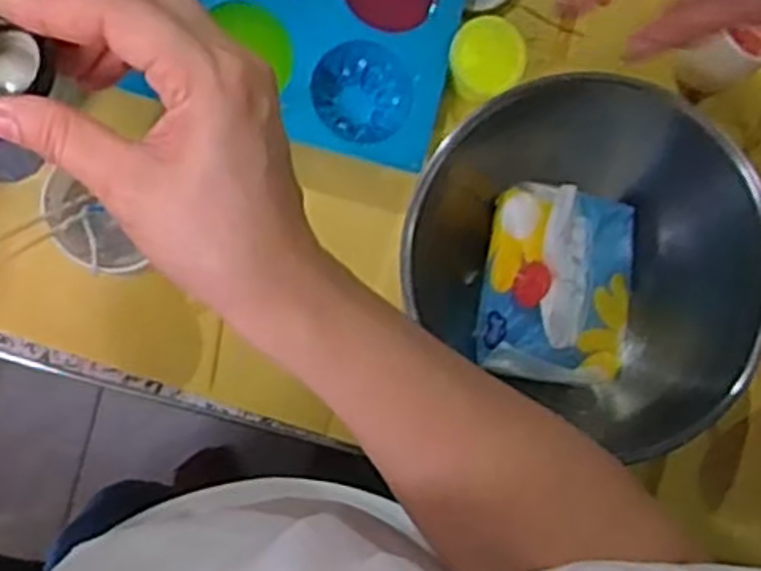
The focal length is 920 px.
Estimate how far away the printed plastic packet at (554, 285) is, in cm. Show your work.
Opposite edges: (556, 185), (556, 385)
Physical size ≈ 13.2 cm
Size in the image = 385 - 185 = 200 px
Depth = focal length × physical size / size in the image = 920 × 13.2 / 200 = 60.7 cm
